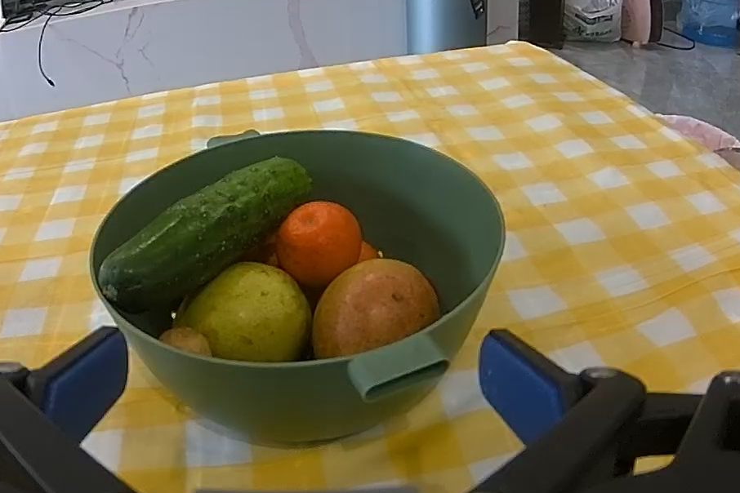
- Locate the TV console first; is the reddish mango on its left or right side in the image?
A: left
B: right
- B
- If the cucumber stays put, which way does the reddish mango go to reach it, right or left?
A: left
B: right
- A
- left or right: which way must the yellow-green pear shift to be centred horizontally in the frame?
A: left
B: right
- B
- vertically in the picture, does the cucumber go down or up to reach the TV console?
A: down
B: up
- B
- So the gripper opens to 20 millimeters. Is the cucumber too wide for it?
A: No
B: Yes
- B
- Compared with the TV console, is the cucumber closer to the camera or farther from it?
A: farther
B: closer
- B
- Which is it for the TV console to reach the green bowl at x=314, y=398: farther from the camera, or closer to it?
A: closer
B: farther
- A
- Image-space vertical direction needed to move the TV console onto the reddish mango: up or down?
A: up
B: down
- B
